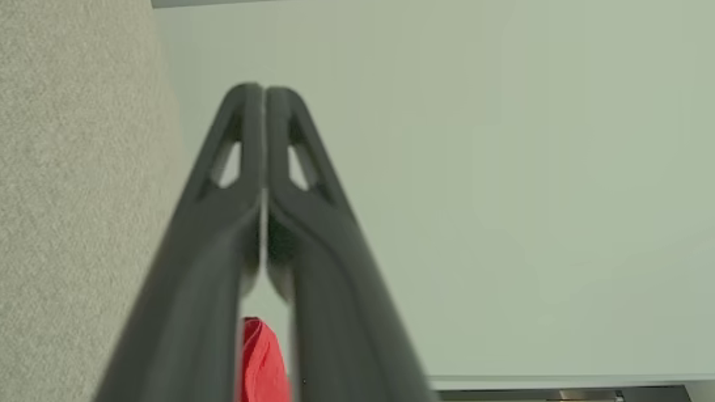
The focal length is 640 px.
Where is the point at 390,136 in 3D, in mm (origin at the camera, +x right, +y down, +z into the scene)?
(45, -89, 903)

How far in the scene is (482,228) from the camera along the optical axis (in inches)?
40.42

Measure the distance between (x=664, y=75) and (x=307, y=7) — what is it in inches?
17.82

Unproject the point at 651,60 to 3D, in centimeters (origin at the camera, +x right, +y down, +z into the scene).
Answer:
(35.8, -17.5, 84.1)

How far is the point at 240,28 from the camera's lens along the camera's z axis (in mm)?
778

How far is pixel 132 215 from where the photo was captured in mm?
339

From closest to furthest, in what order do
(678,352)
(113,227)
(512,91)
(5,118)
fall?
1. (5,118)
2. (113,227)
3. (512,91)
4. (678,352)

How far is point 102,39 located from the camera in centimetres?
28.9

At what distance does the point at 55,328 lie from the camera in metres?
0.26

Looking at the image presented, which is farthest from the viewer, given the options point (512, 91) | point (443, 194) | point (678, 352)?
point (678, 352)

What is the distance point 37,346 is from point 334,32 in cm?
61.2

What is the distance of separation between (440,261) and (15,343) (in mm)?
878

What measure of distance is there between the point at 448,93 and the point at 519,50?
102 mm

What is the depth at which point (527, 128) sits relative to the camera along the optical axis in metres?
0.90

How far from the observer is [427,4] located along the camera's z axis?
30.42 inches

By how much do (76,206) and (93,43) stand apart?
0.253 ft

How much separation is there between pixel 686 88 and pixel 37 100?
0.84 metres

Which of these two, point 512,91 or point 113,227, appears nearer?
point 113,227

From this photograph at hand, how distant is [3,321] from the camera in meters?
0.22

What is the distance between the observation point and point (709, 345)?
1.22m

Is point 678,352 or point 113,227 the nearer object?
point 113,227

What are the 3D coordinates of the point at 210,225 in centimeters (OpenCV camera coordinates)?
(-1.7, 0.3, 7.3)

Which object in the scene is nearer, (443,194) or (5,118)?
(5,118)
